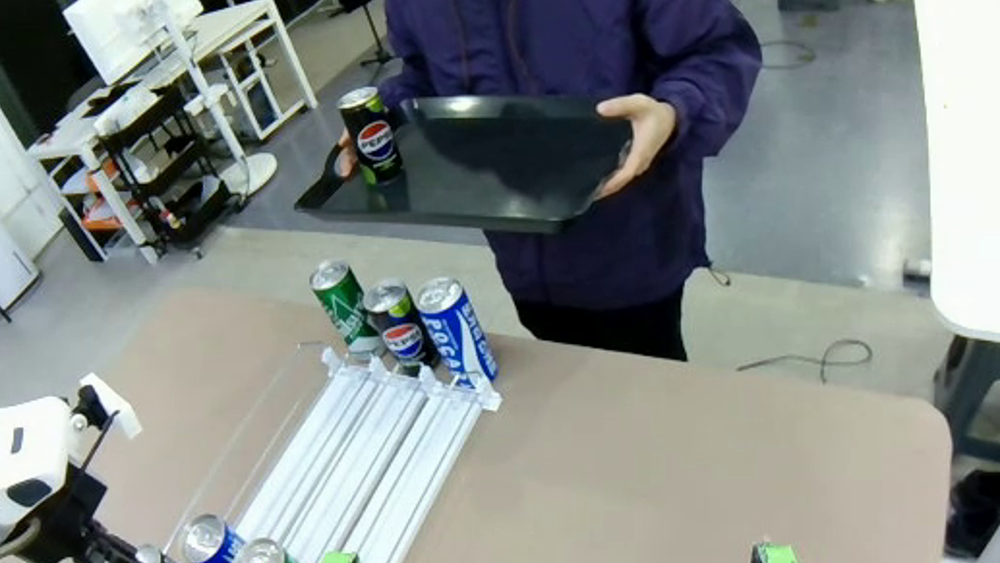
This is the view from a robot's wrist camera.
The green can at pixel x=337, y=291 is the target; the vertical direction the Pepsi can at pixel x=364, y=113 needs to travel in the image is down.
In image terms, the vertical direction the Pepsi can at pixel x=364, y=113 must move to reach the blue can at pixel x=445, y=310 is down.
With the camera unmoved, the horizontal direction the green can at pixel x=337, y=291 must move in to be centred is right.
